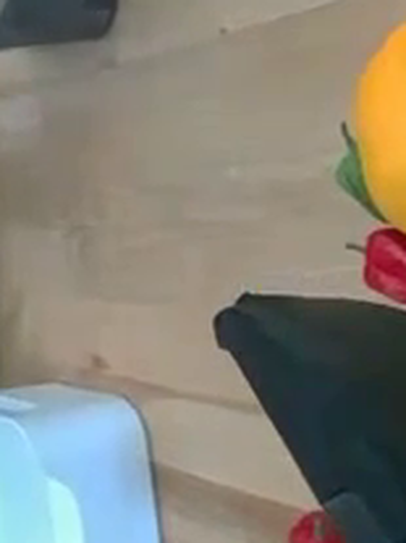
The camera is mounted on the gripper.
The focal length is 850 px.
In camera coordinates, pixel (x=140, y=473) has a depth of 52 centimetres.
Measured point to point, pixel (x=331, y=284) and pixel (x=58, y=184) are 23 centimetres apart.
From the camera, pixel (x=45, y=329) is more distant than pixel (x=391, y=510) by 54 centimetres.
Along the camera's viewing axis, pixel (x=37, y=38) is 46 centimetres out.
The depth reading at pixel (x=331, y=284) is 40 centimetres.
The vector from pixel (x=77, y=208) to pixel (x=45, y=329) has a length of 10 centimetres.
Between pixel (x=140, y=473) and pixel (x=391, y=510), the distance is 47 centimetres.
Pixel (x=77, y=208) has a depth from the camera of 55 centimetres.
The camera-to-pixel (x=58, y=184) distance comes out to 56 centimetres.
